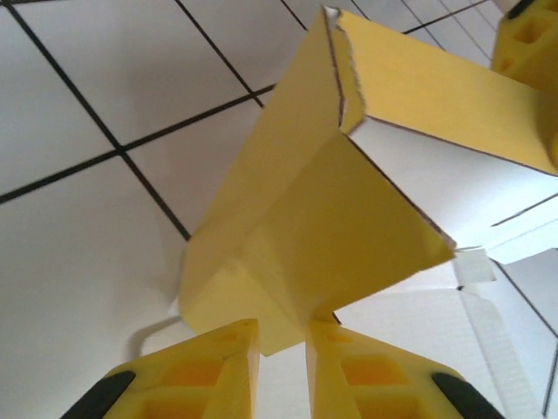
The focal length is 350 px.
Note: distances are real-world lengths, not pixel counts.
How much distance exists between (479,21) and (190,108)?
1.713ft

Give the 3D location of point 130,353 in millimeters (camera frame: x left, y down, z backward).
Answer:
(62, 60, -144)

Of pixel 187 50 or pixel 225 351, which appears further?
pixel 187 50

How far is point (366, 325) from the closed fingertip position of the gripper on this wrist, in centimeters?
12.5

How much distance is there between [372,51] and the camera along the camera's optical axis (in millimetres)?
76

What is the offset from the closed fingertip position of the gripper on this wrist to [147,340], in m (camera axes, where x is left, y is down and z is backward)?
(0.058, 0.022, -0.055)

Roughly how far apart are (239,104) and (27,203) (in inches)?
5.24

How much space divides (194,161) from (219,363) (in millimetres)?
142

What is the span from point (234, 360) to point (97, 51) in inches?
7.79

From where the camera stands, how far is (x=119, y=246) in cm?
15.9

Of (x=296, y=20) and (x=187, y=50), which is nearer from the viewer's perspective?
(x=187, y=50)

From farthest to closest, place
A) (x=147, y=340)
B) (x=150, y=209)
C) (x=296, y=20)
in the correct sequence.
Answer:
(x=296, y=20), (x=150, y=209), (x=147, y=340)

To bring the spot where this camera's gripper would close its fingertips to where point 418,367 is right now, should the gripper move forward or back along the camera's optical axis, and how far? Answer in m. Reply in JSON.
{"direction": "back", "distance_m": 0.028}

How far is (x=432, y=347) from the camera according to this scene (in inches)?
8.60

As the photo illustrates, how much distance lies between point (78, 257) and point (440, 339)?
217 millimetres

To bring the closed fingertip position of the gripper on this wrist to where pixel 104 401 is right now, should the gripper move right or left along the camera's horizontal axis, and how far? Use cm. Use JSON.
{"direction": "left", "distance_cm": 3.0}

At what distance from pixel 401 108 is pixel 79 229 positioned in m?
0.144

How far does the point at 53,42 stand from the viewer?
0.605 ft

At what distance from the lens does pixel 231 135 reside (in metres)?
0.214

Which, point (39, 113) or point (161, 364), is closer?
point (161, 364)

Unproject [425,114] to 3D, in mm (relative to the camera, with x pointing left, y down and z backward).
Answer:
(-33, -21, -76)

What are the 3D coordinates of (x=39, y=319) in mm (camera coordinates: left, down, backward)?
(94, 42, -134)

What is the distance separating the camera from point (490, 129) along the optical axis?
0.089 meters

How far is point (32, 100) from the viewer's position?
16.7 centimetres

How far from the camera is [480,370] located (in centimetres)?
22.9

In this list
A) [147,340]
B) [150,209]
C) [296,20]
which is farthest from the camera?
[296,20]

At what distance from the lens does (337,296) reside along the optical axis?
87 millimetres
